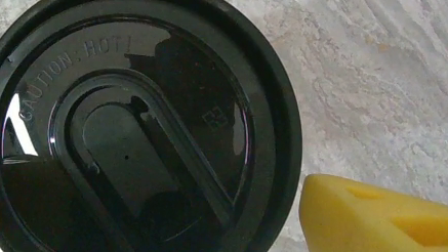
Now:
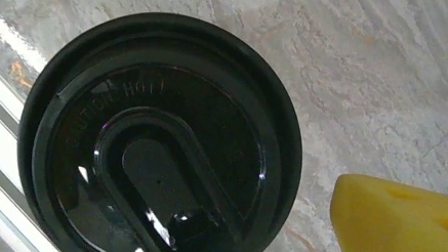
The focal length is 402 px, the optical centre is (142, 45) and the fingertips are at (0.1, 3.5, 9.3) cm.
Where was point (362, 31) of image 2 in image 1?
[376, 39]
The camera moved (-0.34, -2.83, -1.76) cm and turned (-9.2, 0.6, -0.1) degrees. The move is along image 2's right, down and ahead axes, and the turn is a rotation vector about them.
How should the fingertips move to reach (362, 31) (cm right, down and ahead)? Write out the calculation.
Same point in image 1: (376, 39)
Lens distortion: small
With the camera's turn undone = (376, 39) rotated by (9.2, -0.6, 0.1) degrees = (374, -26)
Disparity in y = -26 - 31 = -57 px
Pixels from centre = -26 - 45 = -71 px
Depth = (focal length * move down - pixels from centre * move ahead) / disparity = (402 * (-2.83) - (-71) * (-1.76)) / (-57) = (-1137.66 - 124.96) / (-57) = -1262.62 / (-57) = 22.2 cm
Right of the camera = (x - centre x) * depth / focal length = (362 - 142) * 22.2 / 402 = 12.1 cm
Down from the camera = (y - centre y) * depth / focal length = (31 - 45) * 22.2 / 402 = -0.8 cm
From the fingertips = (right, down, depth) - fingertips = (12.1, -0.8, 22.2) - (0.1, 3.5, 9.3) = (12.0, -4.3, 12.9) cm
Would the fingertips close on that exact spot? no
